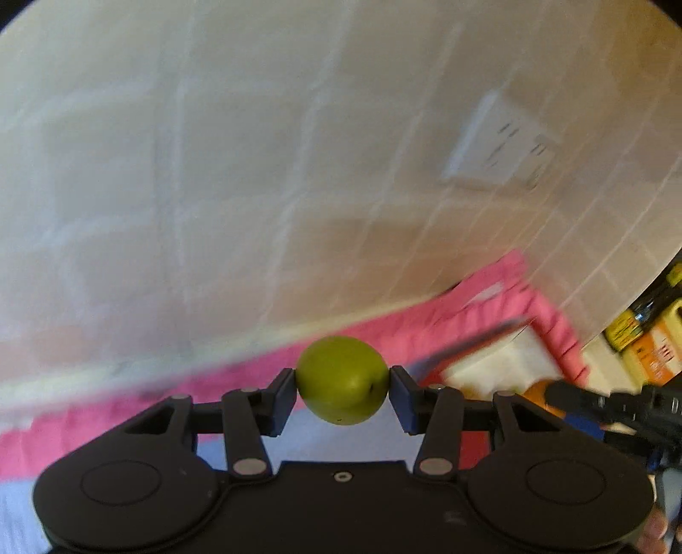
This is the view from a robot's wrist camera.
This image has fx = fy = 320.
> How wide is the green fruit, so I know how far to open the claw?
My estimate is 4.3 centimetres.
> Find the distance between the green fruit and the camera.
It's about 13.2 centimetres away.
